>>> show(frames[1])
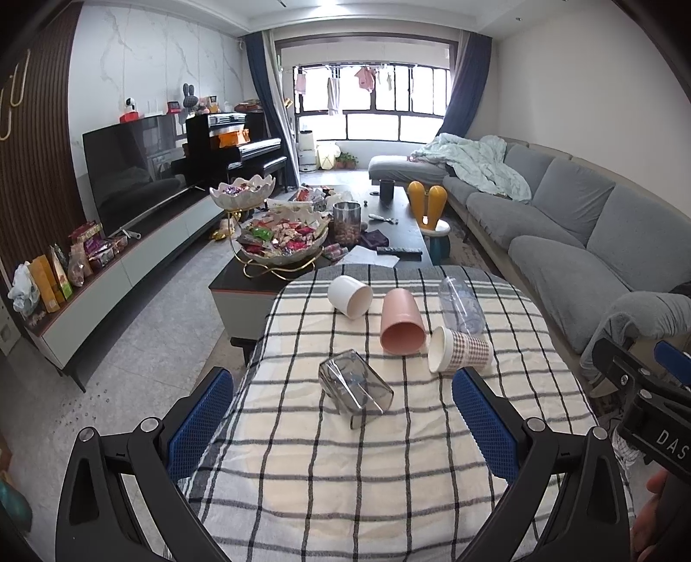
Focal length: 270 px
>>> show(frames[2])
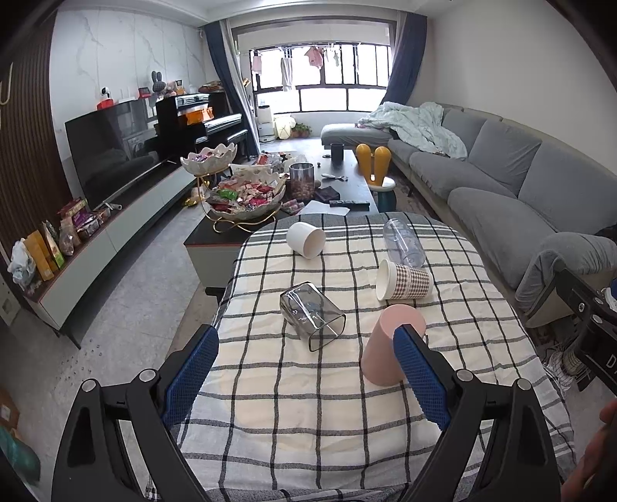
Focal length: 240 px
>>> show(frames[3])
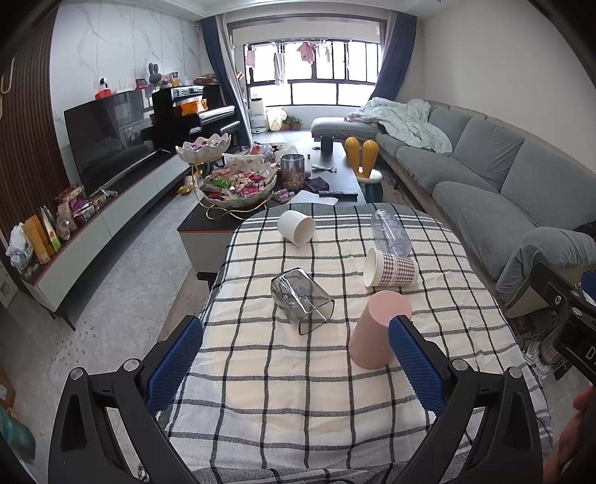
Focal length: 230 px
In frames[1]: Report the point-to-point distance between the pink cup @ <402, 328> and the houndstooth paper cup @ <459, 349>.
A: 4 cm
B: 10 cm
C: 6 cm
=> B
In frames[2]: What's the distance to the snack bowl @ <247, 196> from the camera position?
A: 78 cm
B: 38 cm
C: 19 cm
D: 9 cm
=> A
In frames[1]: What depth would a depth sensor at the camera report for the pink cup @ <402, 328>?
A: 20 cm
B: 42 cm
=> B
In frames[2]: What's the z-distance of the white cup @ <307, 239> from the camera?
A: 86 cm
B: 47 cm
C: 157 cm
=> B
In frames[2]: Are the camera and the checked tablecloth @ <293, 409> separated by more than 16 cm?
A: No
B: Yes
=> B
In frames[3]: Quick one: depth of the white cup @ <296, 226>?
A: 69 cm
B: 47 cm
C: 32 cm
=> B
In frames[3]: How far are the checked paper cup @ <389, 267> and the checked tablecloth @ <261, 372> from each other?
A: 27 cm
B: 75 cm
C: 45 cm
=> A
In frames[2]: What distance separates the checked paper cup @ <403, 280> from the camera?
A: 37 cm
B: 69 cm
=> A
